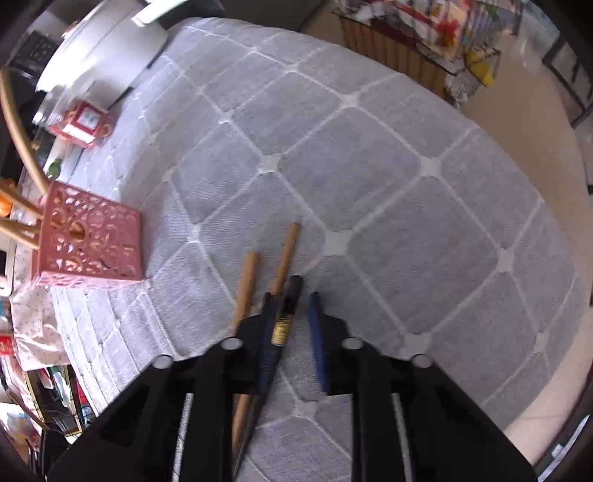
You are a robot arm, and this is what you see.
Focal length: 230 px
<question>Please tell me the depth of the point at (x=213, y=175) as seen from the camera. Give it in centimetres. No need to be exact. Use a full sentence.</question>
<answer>Along the camera's viewing axis, the point at (x=213, y=175) is 16 cm out.</answer>
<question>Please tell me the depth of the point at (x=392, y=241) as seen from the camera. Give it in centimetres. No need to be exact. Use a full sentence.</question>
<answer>Along the camera's viewing axis, the point at (x=392, y=241) is 11 cm out.</answer>
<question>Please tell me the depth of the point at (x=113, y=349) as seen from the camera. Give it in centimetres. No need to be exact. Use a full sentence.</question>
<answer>Along the camera's viewing axis, the point at (x=113, y=349) is 18 cm out.</answer>
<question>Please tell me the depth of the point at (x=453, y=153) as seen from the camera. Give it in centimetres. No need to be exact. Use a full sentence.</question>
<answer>Along the camera's viewing axis, the point at (x=453, y=153) is 11 cm out.</answer>
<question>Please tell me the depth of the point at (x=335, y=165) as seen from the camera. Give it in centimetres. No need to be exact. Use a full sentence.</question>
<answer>Along the camera's viewing axis, the point at (x=335, y=165) is 13 cm out.</answer>
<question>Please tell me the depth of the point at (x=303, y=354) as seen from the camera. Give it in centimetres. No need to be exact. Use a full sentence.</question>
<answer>Along the camera's viewing axis, the point at (x=303, y=354) is 12 cm out.</answer>
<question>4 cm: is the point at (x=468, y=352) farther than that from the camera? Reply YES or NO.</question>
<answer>YES</answer>
